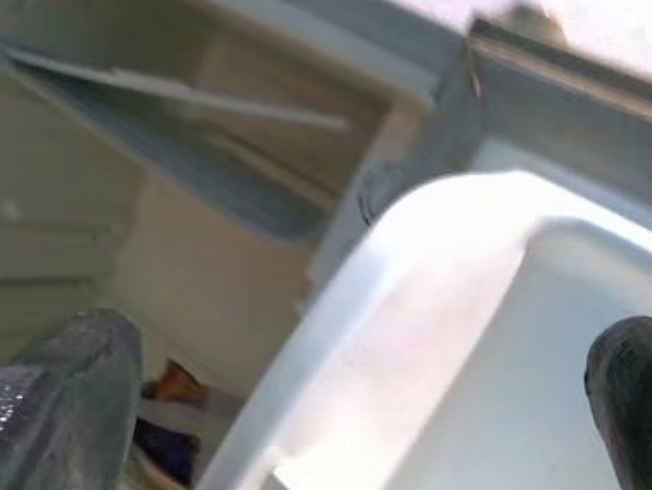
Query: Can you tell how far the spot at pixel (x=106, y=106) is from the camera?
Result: Approximately 51.1 cm.
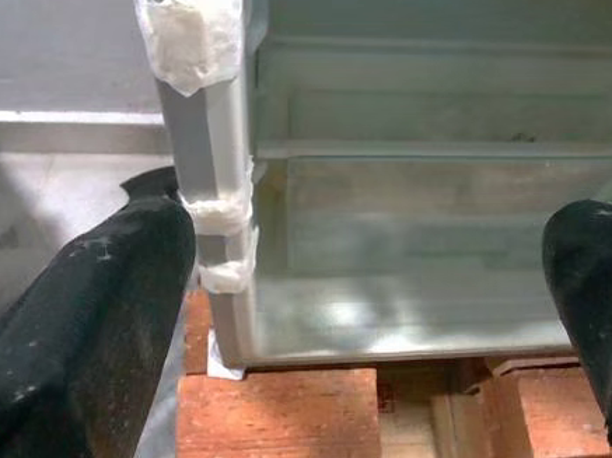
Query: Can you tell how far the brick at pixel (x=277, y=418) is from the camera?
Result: Approximately 57.6 cm.
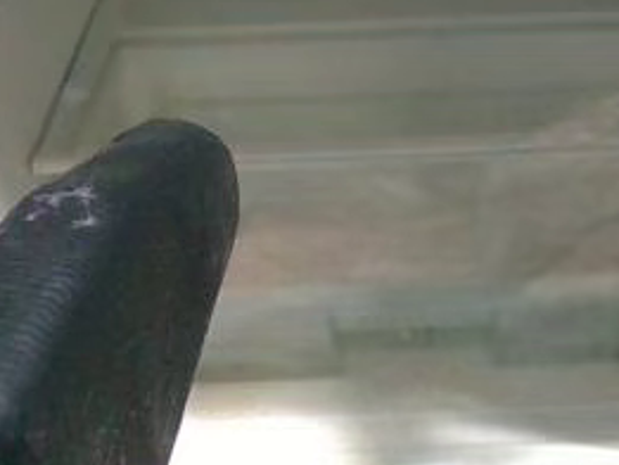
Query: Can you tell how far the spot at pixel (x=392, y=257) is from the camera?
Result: Approximately 58.9 cm.
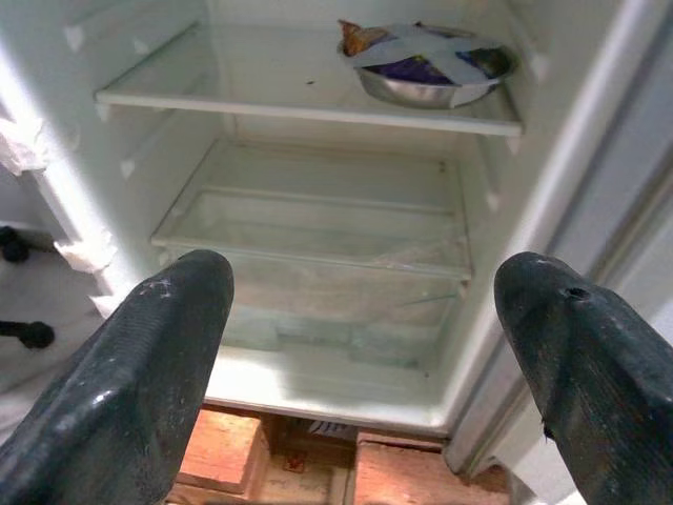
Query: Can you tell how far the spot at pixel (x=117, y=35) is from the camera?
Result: Approximately 40.0 cm.
